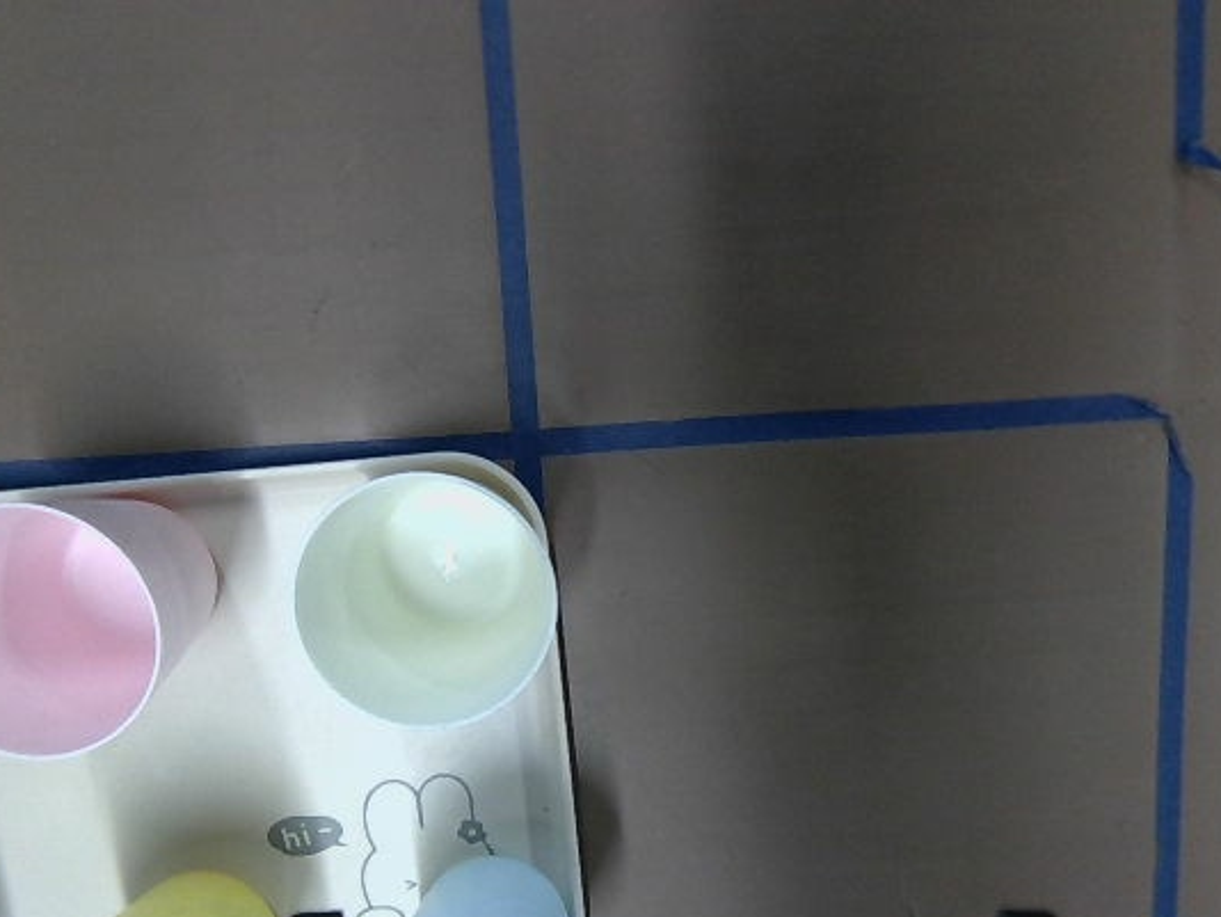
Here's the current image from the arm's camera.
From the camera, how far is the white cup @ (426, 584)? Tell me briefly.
Relative to the camera, the white cup @ (426, 584) sits at a depth of 35.8 cm.
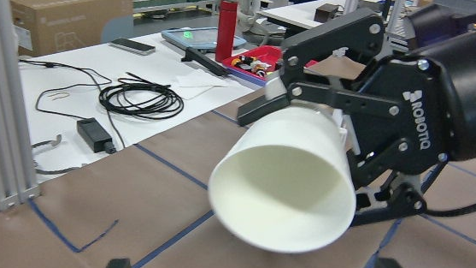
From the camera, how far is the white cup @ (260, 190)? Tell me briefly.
Relative to the camera, the white cup @ (260, 190) sits at a depth of 27.7 cm.
